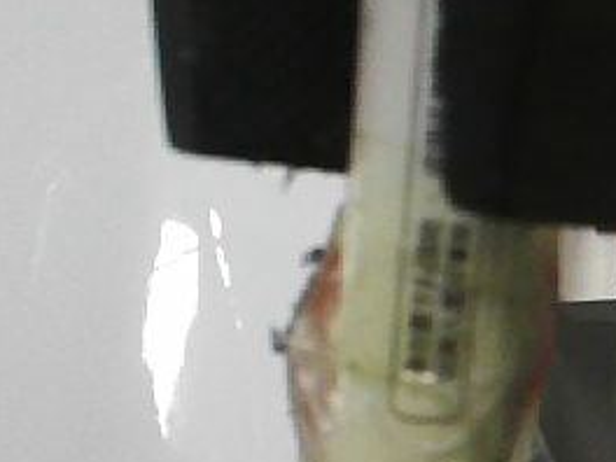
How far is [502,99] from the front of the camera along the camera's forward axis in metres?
0.070

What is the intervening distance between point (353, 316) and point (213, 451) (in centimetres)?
21.8

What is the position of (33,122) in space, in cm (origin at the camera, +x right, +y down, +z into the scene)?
(-7.0, -2.8, 30.5)

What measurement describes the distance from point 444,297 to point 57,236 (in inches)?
9.13

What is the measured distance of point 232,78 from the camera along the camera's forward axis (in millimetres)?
78

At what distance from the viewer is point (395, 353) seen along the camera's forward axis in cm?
8.0

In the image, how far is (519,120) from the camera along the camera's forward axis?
7.0 cm

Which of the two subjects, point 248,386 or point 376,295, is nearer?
point 376,295

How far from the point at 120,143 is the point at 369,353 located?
238mm

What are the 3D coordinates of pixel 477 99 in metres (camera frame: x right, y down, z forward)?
(0.010, -0.008, 0.070)

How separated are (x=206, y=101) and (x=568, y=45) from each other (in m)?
0.025

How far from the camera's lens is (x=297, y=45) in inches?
3.01

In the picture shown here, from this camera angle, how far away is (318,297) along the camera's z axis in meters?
0.084

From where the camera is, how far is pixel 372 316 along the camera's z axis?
79mm

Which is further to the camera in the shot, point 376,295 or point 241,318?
point 241,318

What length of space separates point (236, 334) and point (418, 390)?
0.224m

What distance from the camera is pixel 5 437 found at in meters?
0.280

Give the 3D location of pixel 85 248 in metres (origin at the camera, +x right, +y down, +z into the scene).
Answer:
(-0.056, 0.005, 0.299)

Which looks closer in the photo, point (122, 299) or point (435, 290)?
point (435, 290)

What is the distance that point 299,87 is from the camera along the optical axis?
3.06 inches
